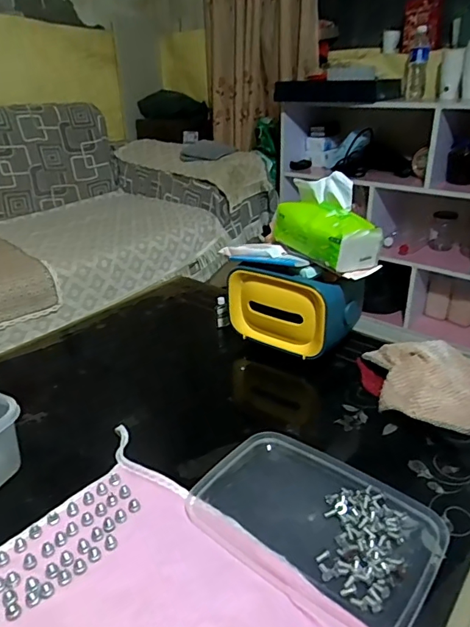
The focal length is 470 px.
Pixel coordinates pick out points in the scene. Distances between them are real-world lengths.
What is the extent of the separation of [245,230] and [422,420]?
5.229 ft

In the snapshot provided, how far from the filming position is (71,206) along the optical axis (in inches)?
80.90

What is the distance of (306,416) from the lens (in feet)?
2.546

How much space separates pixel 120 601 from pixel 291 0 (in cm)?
250.2

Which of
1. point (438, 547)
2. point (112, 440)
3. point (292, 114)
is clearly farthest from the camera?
point (292, 114)

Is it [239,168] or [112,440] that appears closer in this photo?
[112,440]

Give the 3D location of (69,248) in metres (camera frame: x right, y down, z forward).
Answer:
(-0.531, -0.208, 1.495)

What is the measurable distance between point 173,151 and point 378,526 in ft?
6.461

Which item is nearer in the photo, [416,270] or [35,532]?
[35,532]

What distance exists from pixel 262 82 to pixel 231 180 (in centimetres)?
84.3

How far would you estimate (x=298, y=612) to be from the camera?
0.401 metres

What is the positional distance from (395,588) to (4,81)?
95.22 inches

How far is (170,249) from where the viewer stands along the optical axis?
166.3 cm

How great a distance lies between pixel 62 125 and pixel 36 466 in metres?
1.927

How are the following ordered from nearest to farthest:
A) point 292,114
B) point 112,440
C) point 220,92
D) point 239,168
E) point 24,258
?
point 112,440
point 24,258
point 239,168
point 292,114
point 220,92

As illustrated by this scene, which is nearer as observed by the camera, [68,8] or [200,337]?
[200,337]

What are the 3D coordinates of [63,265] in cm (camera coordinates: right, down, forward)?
(-51.0, -14.4, 138.7)

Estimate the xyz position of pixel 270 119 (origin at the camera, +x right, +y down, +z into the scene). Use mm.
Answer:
(183, -1007, 2413)

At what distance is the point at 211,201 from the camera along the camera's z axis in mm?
1889

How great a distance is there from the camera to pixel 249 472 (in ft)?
1.794

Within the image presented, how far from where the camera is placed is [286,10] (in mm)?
2224

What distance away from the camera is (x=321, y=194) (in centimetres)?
72.4

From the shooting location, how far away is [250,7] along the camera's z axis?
7.488 feet
